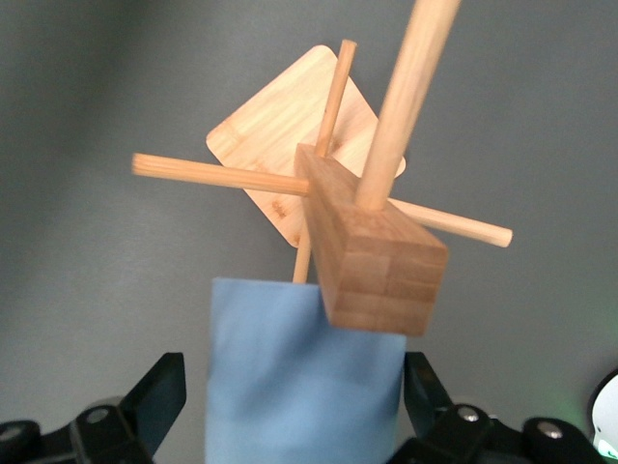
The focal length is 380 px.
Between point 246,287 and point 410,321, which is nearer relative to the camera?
point 410,321

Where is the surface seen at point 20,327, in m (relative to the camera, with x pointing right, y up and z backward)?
(-0.357, -0.115, -0.454)

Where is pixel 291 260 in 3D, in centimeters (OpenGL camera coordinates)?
(-2.5, -3.3, -45.1)

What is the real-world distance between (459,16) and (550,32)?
4.06 inches

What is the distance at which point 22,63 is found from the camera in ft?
1.22

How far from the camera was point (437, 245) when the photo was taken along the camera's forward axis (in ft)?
0.30

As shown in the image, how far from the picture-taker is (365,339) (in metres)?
0.14

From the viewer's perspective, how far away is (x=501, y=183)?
44.0cm

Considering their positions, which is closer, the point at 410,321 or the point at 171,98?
the point at 410,321

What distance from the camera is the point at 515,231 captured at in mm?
460

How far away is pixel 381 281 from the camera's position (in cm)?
9.2

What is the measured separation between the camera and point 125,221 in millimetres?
425

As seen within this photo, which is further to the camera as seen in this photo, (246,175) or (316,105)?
(316,105)

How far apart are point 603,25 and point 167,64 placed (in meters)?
0.46

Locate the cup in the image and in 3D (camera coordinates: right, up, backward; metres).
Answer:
(299, 377), at (-0.004, -0.052, -0.136)

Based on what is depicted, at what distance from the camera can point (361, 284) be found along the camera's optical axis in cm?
9.2

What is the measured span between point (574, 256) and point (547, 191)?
0.324 feet

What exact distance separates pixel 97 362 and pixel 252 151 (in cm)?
33.9
